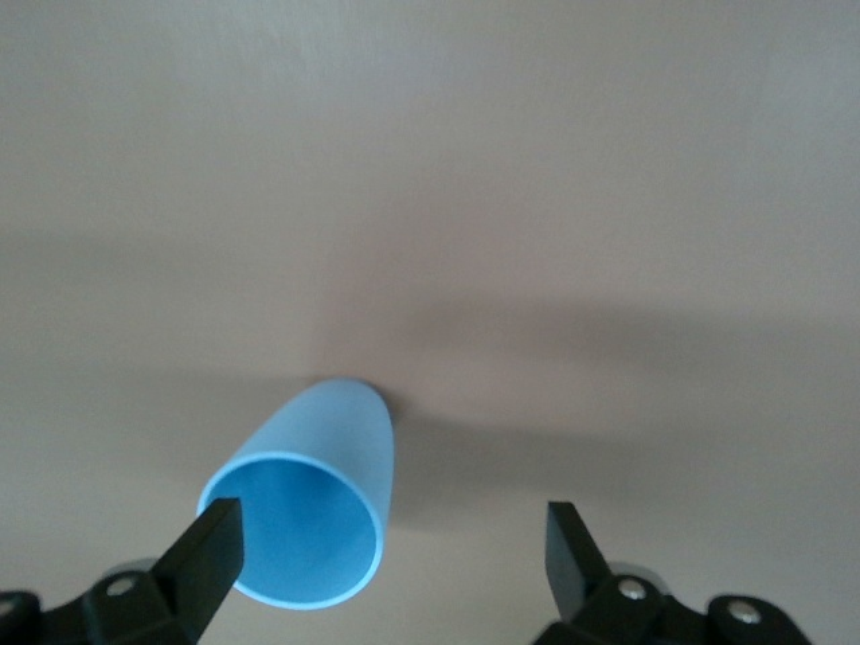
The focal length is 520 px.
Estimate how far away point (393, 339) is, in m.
0.291
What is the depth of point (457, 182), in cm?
26.4
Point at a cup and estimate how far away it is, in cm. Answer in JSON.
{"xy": [303, 538], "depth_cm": 24.7}
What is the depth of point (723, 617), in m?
0.095
